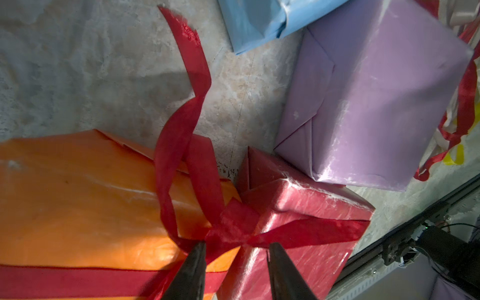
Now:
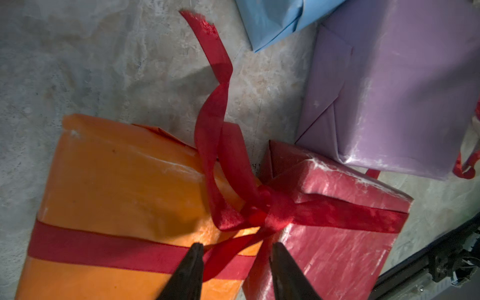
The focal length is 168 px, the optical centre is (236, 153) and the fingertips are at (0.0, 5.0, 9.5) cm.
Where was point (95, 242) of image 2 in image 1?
[51, 276]
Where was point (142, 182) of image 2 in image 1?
[103, 212]
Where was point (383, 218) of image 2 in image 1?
[347, 228]
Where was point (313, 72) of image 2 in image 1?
[295, 80]
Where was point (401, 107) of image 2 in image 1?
[373, 129]
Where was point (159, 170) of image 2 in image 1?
[123, 200]
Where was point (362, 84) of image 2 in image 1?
[340, 106]
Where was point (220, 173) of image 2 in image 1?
[193, 198]
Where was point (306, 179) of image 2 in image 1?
[280, 198]
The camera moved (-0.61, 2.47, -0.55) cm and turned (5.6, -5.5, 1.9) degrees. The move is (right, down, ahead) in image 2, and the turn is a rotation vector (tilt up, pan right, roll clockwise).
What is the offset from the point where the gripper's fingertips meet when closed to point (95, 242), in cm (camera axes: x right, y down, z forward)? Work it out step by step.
Same point in image 1: (51, 276)
Lens distortion: small
Corrected for the turn = (51, 276) rotated by (-5.6, 5.5, -1.9) degrees = (75, 295)
Parallax in y = 295 - 242 = 53 px
Pixels from centre = 295 - 153 = 142 px
Depth = (focal length * move down - pixels from centre * move ahead) / parallax = (168 * 2.47 - 142 * (-0.55)) / 53 = (414.96 - (-78.1)) / 53 = 493.06 / 53 = 9.3 cm
Right of the camera ≈ -7.8 cm
Down from the camera ≈ 4.6 cm
Offset = (right, down, depth) - fingertips = (-7.8, 4.6, 9.3) - (0.0, 5.0, 9.5) = (-7.8, -0.4, -0.2) cm
Between the fingers? no
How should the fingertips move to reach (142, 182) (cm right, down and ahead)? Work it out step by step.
Same point in image 1: (103, 212)
Lens distortion: small
Corrected for the turn = (103, 212) rotated by (-5.6, 5.5, -1.9) degrees = (125, 230)
Parallax in y = 230 - 182 = 48 px
Pixels from centre = 230 - 153 = 77 px
Depth = (focal length * move down - pixels from centre * move ahead) / parallax = (168 * 2.47 - 77 * (-0.55)) / 48 = (414.96 - (-42.35)) / 48 = 457.31 / 48 = 9.5 cm
Right of the camera = (x - centre x) * depth / focal length = (142 - 236) * 9.5 / 168 = -5.3 cm
Down from the camera = (y - centre y) * depth / focal length = (182 - 153) * 9.5 / 168 = 1.6 cm
Offset = (right, down, depth) - fingertips = (-5.3, 1.6, 9.5) - (0.0, 5.0, 9.5) = (-5.3, -3.4, 0.0) cm
Between the fingers? no
